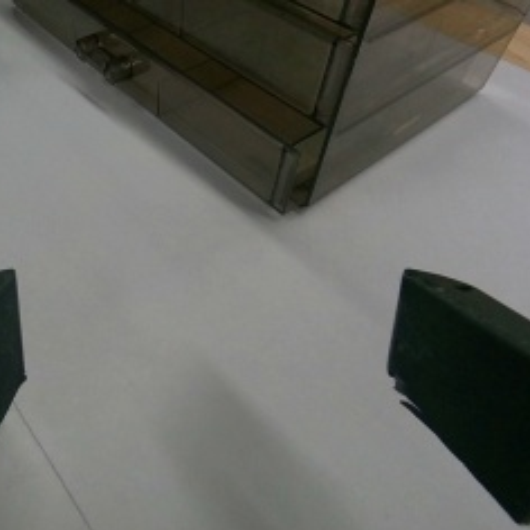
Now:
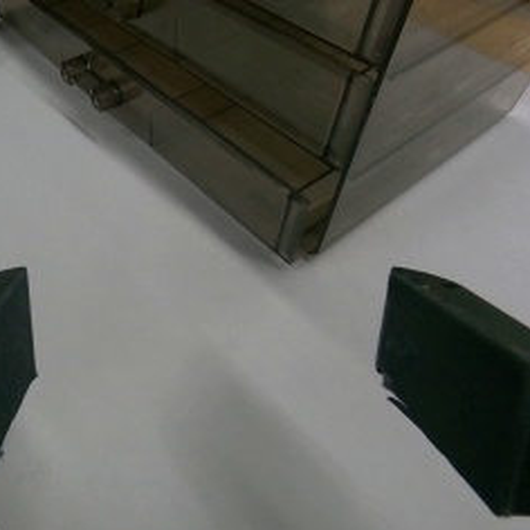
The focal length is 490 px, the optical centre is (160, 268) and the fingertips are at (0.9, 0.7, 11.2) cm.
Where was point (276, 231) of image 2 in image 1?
[271, 185]
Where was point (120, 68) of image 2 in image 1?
[132, 45]
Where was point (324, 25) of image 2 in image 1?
out of view
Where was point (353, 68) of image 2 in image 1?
[338, 34]
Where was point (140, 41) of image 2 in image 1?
[152, 22]
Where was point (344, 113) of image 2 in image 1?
[330, 76]
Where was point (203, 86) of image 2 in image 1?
[207, 60]
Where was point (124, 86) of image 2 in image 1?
[134, 61]
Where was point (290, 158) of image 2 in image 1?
[284, 119]
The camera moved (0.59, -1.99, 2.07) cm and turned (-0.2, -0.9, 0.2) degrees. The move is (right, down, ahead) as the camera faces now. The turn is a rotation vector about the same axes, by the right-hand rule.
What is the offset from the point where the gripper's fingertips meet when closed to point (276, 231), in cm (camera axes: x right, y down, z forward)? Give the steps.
Match in image 1: (271, 185)
Lens distortion: small
Without the rotation = (271, 185) rotated by (0.2, 0.9, -0.2) degrees = (279, 183)
Shift in y = 183 - 231 = -48 px
Pixels from centre = 183 - 268 = -85 px
Depth = (focal length × move down - pixels from centre × move ahead) / shift = (490 × (-1.99) - (-85) × 2.07) / (-48) = (-975.1 - (-175.95)) / (-48) = -799.15 / (-48) = 16.6 cm
Right of the camera = (x - centre x) × depth / focal length = (276 - 160) × 16.6 / 490 = 3.9 cm
Down from the camera = (y - centre y) × depth / focal length = (231 - 268) × 16.6 / 490 = -1.3 cm
Offset = (right, down, depth) - fingertips = (3.9, -1.3, 16.6) - (0.9, 0.7, 11.2) = (3.0, -2.0, 5.4) cm
Between the fingers? no
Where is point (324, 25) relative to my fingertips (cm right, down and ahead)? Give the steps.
Match in image 1: out of view, so can't triangulate
Estimated depth ≈ 12.4 cm
Right of the camera = (x - centre x) × depth / focal length = (324 - 160) × 12.4 / 490 = 4.2 cm
Down from the camera = (y - centre y) × depth / focal length = (25 - 268) × 12.4 / 490 = -6.1 cm
Offset = (right, down, depth) - fingertips = (4.2, -6.1, 12.4) - (0.9, 0.7, 11.2) = (3.3, -6.8, 1.2) cm
Between the fingers? no
